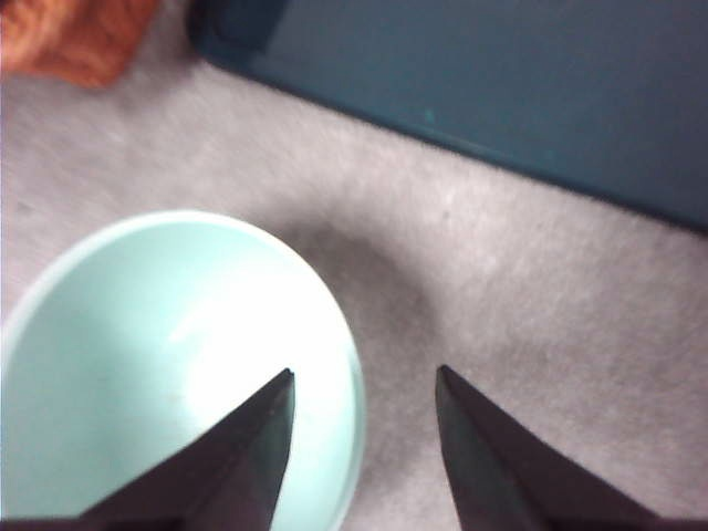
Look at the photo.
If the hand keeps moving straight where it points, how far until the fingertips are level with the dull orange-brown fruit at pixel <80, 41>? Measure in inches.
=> 4.7 inches.
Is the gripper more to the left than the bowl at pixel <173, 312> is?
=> No.
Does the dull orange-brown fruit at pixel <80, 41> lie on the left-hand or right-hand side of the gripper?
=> Left.
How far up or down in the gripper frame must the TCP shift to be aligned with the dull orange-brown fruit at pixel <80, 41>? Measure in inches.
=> Up 3.3 inches.
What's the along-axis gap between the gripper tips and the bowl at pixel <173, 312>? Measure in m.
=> 0.075 meters.
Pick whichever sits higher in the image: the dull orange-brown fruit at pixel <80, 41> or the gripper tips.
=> The dull orange-brown fruit at pixel <80, 41>.
